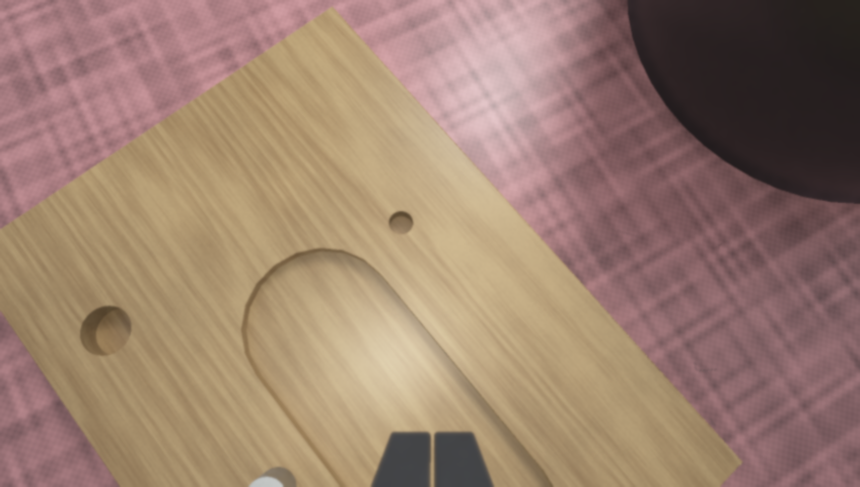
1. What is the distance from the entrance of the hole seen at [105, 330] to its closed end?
0.8 cm.
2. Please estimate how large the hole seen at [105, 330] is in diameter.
1.5 cm.
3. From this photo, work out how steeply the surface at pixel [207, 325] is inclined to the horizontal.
0 degrees.
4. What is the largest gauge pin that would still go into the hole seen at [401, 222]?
0.8 cm.
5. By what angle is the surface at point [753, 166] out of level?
73 degrees.
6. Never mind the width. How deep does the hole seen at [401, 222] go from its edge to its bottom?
0.6 cm.
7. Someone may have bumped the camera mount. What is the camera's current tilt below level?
77 degrees.
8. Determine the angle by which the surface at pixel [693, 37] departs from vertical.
10 degrees.
